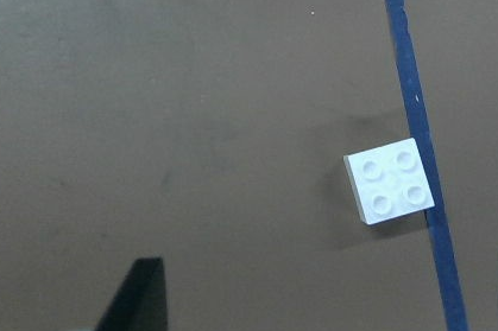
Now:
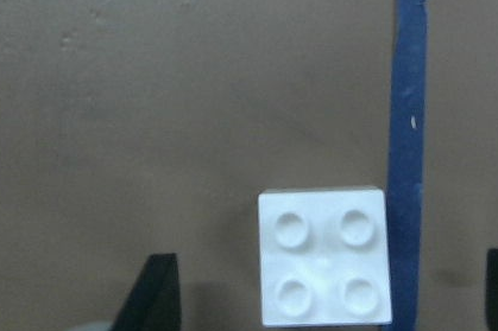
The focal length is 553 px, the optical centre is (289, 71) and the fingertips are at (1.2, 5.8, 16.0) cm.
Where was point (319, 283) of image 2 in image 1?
[393, 194]
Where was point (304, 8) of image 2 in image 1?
[339, 47]
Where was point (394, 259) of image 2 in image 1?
[426, 173]
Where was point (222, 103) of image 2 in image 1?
[305, 112]
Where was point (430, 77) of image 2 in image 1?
[420, 70]
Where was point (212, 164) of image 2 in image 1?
[307, 149]
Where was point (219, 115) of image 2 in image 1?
[304, 120]
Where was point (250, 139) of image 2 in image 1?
[326, 129]
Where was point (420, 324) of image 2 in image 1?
[447, 208]
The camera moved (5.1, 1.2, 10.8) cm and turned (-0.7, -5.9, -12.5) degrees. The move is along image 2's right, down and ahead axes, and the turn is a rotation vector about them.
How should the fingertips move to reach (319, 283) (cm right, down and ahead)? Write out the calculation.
Same point in image 1: (393, 194)
Lens distortion: small
With the camera's turn undone = (393, 194) rotated by (0.7, 5.9, 12.5) degrees = (423, 216)
Shift in x = 423 - 319 = 104 px
Pixels from centre = 423 - 289 = 134 px
Depth = (focal length * move right - pixels from centre * move ahead) / shift = (553 * 5.1 - 134 * 10.8) / 104 = (2820.3 - 1447.2) / 104 = 1373.1 / 104 = 13.2 cm
Right of the camera = (x - centre x) * depth / focal length = (319 - 289) * 13.2 / 553 = 0.7 cm
Down from the camera = (y - centre y) * depth / focal length = (283 - 71) * 13.2 / 553 = 5.1 cm
From the fingertips = (right, down, depth) - fingertips = (0.7, 5.1, 13.2) - (1.2, 5.8, 16.0) = (-0.5, -0.7, -2.8) cm
Between the fingers? maybe
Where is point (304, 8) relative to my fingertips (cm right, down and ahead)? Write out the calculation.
Same point in image 1: (339, 47)
Lens distortion: small
With the camera's turn undone = (339, 47) rotated by (0.7, 5.9, 12.5) degrees = (402, 58)
Shift in x = 402 - 304 = 98 px
Pixels from centre = 402 - 289 = 113 px
Depth = (focal length * move right - pixels from centre * move ahead) / shift = (553 * 5.1 - 113 * 10.8) / 98 = (2820.3 - 1220.4) / 98 = 1599.9 / 98 = 16.3 cm
Right of the camera = (x - centre x) * depth / focal length = (304 - 289) * 16.3 / 553 = 0.4 cm
Down from the camera = (y - centre y) * depth / focal length = (8 - 71) * 16.3 / 553 = -1.9 cm
From the fingertips = (right, down, depth) - fingertips = (0.4, -1.9, 16.3) - (1.2, 5.8, 16.0) = (-0.8, -7.7, 0.3) cm
Between the fingers? no
